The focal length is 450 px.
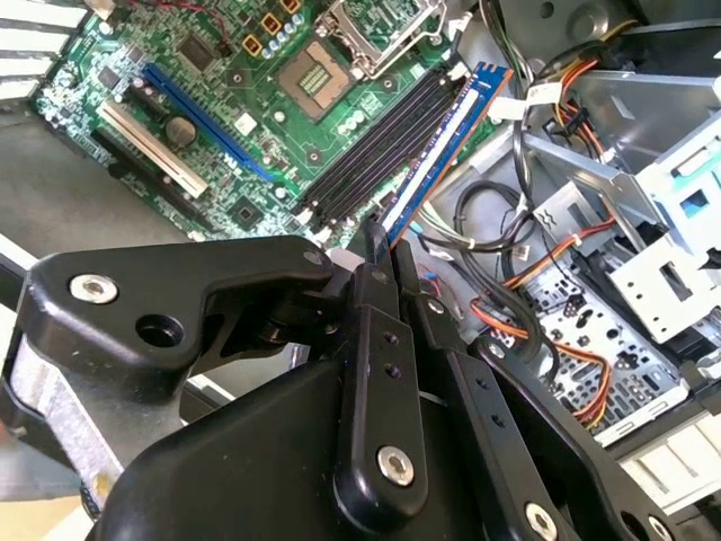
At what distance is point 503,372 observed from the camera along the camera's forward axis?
107 mm

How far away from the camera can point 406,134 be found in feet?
1.077

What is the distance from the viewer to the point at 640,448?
272 millimetres

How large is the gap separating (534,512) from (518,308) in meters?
0.276

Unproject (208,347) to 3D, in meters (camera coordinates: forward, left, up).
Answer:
(0.095, 0.032, -0.017)

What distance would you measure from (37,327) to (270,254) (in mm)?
49

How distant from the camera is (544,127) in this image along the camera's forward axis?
341 mm

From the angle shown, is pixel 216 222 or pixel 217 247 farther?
pixel 216 222

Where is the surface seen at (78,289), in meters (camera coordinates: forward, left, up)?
(0.070, 0.044, -0.003)

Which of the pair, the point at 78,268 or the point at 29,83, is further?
the point at 29,83

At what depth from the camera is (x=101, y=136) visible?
317 millimetres

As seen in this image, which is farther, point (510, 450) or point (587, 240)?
point (587, 240)

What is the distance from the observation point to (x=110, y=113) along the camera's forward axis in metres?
0.307

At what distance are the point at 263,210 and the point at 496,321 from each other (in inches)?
8.11

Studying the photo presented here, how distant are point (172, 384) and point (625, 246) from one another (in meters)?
0.351

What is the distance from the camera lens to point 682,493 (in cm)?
55.2

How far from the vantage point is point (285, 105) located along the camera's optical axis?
0.321 metres
